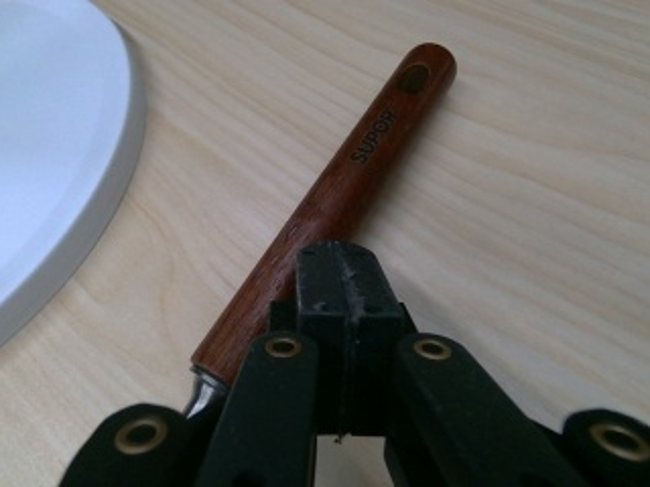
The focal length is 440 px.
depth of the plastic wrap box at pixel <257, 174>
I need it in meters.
I can't spot any plastic wrap box.

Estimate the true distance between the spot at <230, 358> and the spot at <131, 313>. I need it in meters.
0.053 m

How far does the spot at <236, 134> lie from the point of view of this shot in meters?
0.154 m

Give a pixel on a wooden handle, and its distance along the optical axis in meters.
<356, 173>, 0.116 m

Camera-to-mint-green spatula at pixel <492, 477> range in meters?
I'd need a view that shows the mint-green spatula, and this one doesn't.

